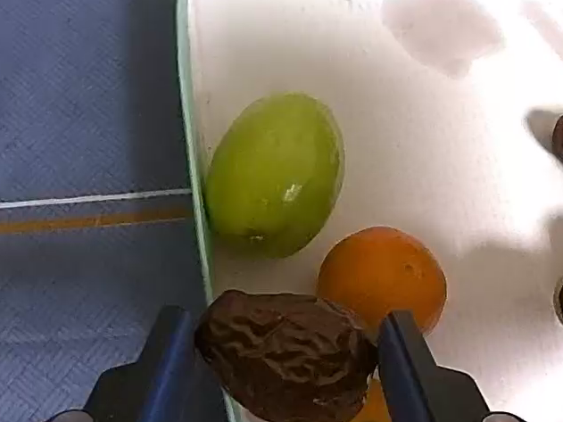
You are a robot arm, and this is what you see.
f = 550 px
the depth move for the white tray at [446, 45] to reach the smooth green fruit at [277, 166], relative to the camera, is closer
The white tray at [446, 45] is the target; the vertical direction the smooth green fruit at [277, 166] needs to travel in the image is up.
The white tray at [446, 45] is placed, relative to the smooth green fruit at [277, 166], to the right in this shot.
